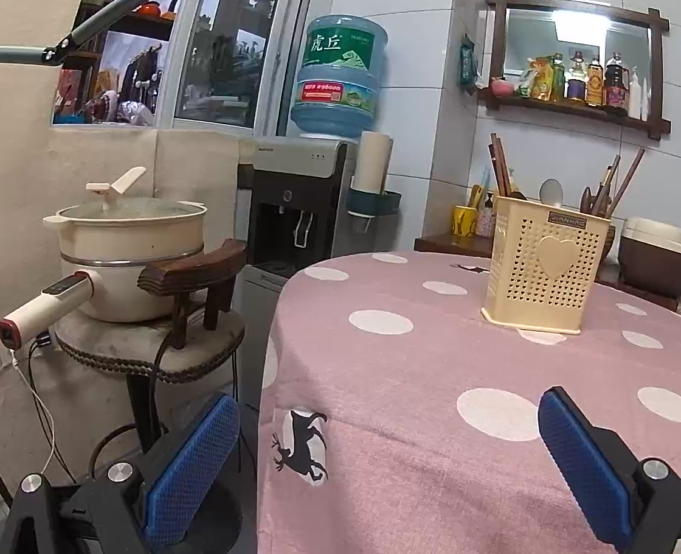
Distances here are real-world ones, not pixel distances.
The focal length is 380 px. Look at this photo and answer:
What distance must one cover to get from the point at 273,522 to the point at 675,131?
1.619m

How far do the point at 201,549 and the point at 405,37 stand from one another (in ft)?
5.096

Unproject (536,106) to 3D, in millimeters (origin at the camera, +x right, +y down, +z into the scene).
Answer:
(712, -651, 1153)

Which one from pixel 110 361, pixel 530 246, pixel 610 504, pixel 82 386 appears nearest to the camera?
pixel 610 504

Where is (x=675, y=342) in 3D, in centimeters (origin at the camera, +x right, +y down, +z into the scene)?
(50.3, 9.8, 38.9)

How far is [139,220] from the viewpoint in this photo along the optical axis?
0.483 m

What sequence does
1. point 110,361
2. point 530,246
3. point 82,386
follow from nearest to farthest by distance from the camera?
point 530,246 → point 110,361 → point 82,386

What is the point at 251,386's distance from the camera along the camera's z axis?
4.200 feet

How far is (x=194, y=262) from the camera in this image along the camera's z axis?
0.502m

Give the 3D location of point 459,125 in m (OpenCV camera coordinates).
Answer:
(0.409, -0.544, 1.201)

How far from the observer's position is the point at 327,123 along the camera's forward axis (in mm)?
1030

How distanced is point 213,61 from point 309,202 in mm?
563

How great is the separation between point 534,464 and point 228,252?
52.1 cm

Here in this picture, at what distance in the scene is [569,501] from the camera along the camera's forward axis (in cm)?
15.0

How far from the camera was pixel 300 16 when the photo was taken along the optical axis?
1101mm

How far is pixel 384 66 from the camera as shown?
1.116 meters

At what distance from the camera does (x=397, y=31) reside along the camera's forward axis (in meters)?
1.065

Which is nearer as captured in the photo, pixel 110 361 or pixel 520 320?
pixel 520 320

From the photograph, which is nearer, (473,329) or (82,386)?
(473,329)

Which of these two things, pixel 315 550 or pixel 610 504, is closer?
pixel 610 504

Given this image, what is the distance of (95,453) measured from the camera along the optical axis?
0.740 metres

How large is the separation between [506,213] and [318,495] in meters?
0.353

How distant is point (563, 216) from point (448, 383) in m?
0.247
